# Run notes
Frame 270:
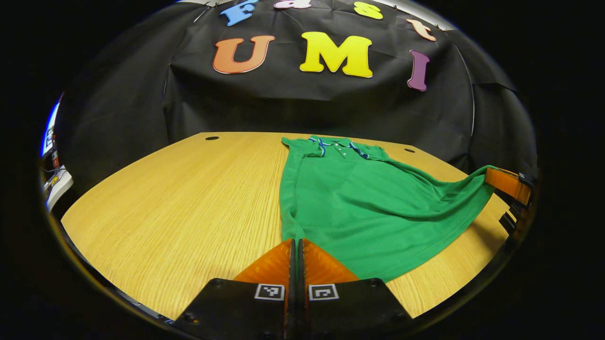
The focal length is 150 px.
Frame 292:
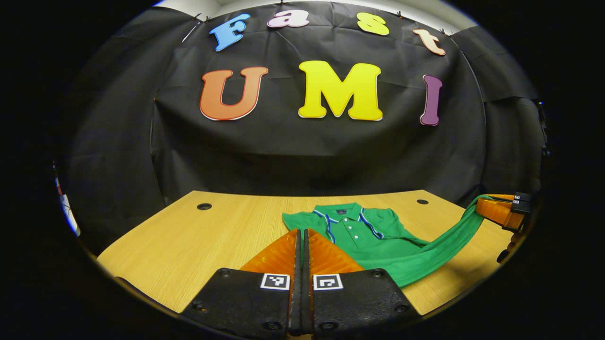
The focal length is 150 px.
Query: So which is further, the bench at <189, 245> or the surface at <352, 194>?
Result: surface at <352, 194>
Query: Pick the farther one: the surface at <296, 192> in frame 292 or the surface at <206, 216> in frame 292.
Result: surface at <296, 192> in frame 292
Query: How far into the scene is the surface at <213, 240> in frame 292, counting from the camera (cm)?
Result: 27.4
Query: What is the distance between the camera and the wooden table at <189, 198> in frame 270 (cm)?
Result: 19.2
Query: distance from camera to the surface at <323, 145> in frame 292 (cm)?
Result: 54.5
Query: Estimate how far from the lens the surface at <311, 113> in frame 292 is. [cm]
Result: 51.2
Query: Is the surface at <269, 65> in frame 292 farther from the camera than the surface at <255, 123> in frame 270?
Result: Nope.
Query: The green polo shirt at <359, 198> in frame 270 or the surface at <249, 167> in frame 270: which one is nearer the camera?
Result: green polo shirt at <359, 198> in frame 270
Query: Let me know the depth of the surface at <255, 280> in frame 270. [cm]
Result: 7.0
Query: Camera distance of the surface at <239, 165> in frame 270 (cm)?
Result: 31.9
